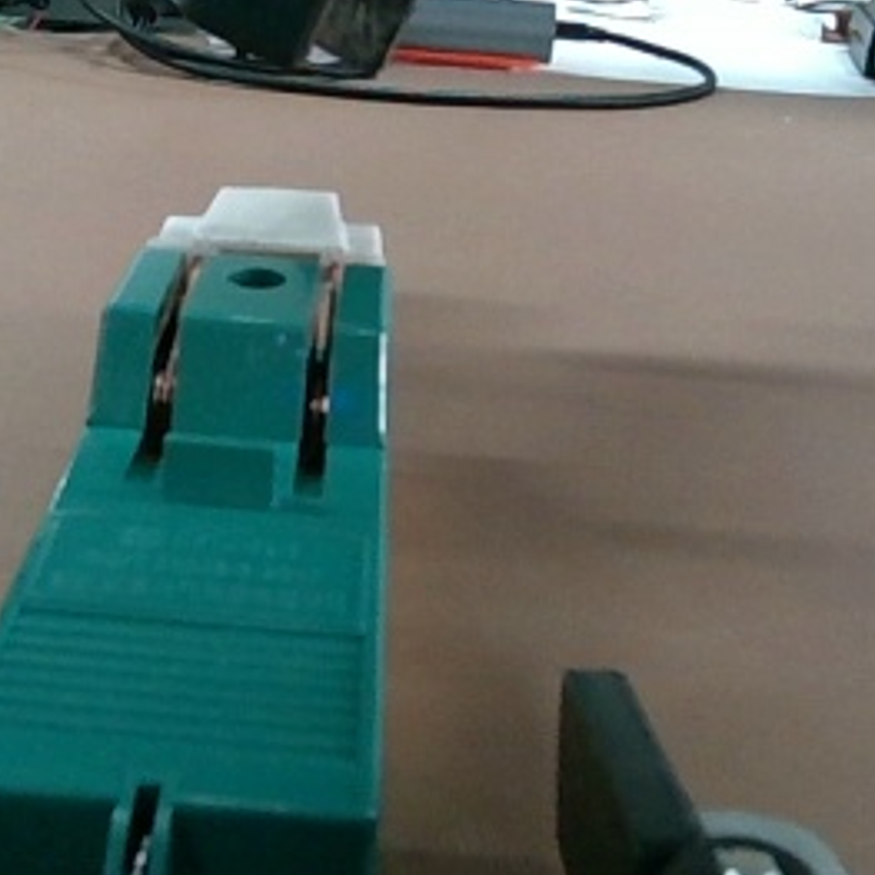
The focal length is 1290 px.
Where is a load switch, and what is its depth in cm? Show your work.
Pixel: (197, 633)
Edges: (4, 598), (383, 613)
Size in the image = sqrt((383 - 4)^2 + (613 - 598)^2) = 379 px
Actual size ≈ 4.3 cm
Distance = focal length * actual size / size in the image = 1290 * 4.3 / 379 = 14.6 cm
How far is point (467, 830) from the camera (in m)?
0.158
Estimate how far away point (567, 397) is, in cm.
27.9
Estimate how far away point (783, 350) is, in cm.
31.1
